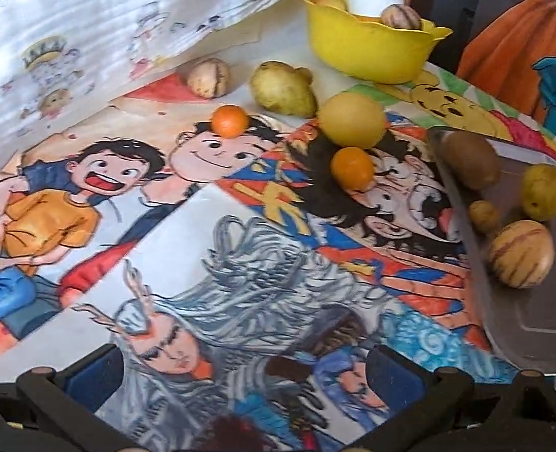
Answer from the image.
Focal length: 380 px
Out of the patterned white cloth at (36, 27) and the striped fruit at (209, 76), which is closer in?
The patterned white cloth
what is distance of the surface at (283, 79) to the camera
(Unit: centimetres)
Around 35.6 cm
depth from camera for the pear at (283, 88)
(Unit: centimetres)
Around 35.8 cm
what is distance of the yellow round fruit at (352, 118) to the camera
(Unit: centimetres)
Around 32.7 cm
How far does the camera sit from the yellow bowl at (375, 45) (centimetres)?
Around 42.6 cm
